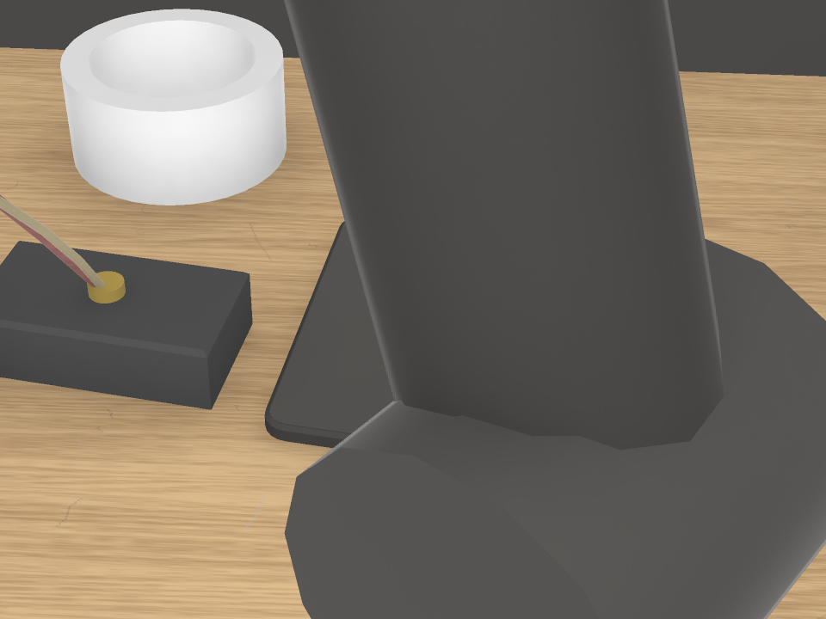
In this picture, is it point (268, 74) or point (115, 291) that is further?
point (268, 74)

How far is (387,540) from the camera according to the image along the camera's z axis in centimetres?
27.4

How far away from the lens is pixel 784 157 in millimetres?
666

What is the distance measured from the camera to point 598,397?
0.841ft

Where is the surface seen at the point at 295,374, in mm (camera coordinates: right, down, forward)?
(-44, 24, 517)

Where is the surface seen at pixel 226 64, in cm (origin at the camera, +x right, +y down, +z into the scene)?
(-9.0, -11.9, 66.9)

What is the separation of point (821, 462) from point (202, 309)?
279mm

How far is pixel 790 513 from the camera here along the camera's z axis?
282mm

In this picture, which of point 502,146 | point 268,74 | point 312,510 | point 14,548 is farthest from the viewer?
point 268,74

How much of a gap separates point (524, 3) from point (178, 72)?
477mm

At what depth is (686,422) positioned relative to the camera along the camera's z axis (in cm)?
26.7

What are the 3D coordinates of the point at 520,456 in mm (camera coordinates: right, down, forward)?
(20, 27, 255)

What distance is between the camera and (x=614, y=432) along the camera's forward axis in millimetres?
260

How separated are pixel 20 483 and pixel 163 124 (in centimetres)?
18.4

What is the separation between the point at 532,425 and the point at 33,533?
258 mm

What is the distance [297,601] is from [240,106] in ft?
0.815

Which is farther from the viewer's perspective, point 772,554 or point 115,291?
point 115,291

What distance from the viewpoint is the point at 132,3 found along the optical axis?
222.0 cm

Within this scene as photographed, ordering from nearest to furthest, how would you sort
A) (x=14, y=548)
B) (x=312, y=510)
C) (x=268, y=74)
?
1. (x=312, y=510)
2. (x=14, y=548)
3. (x=268, y=74)

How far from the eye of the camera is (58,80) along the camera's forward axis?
2.331 ft

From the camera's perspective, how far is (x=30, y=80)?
710mm

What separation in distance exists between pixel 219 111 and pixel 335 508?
1.147 ft

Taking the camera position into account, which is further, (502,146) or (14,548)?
(14,548)
